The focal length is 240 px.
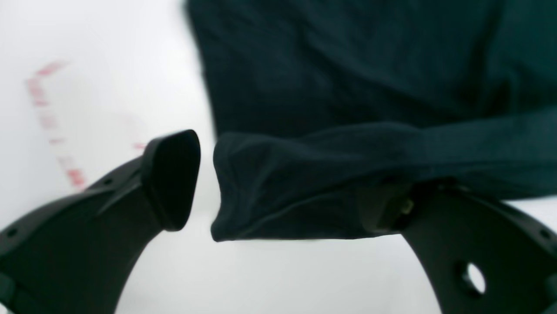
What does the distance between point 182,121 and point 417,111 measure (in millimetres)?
213

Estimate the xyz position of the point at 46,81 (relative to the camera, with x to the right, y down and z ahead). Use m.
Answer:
(-0.260, -0.086, 0.255)

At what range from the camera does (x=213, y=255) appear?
235 millimetres

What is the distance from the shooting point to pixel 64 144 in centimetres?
25.2

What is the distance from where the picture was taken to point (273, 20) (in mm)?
199

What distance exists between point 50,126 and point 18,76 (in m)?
0.071

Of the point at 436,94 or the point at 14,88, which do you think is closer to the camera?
the point at 436,94

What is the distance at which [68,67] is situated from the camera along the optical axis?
0.252m

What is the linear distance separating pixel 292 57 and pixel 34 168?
0.992 feet

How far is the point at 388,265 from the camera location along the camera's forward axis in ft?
0.716

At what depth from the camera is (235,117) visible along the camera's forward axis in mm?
201

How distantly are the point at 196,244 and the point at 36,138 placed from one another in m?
0.214

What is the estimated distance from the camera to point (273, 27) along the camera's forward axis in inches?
7.83

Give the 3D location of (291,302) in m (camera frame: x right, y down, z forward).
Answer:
(0.008, 0.137, 0.227)

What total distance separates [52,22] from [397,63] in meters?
0.361

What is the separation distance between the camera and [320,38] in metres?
0.193

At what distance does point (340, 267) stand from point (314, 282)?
0.094 feet

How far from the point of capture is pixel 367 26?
19.4 centimetres

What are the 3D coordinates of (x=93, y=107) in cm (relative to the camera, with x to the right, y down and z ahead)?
(-20.1, -5.5, 24.9)
